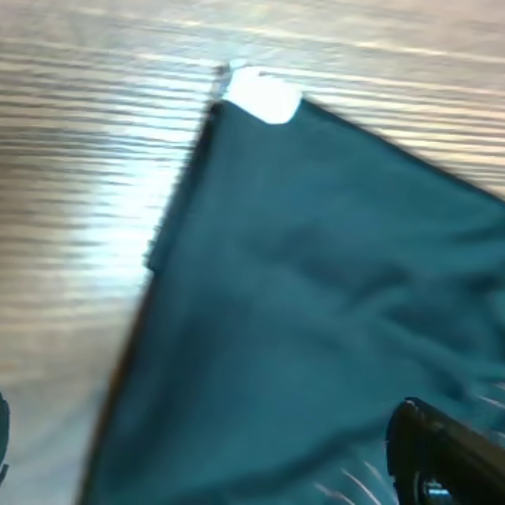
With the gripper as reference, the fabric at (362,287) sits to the right.
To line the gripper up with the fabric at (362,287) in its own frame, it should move 6.7 cm to the right and 2.4 cm down.
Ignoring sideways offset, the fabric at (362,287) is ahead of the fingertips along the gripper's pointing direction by 9.3 cm.
